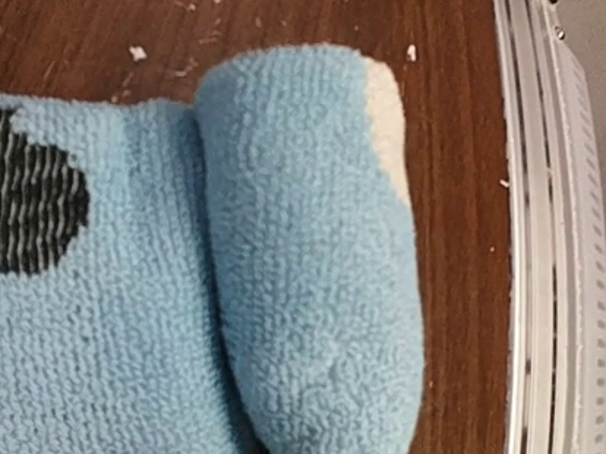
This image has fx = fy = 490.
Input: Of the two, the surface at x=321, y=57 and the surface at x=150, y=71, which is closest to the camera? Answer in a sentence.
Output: Between the surface at x=321, y=57 and the surface at x=150, y=71, the one more in the foreground is the surface at x=321, y=57.
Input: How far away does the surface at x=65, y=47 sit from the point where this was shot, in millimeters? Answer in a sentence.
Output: Looking through the camera, the surface at x=65, y=47 is about 85mm away.
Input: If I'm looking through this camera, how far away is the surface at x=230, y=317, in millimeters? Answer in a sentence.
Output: The surface at x=230, y=317 is at a depth of 76mm.
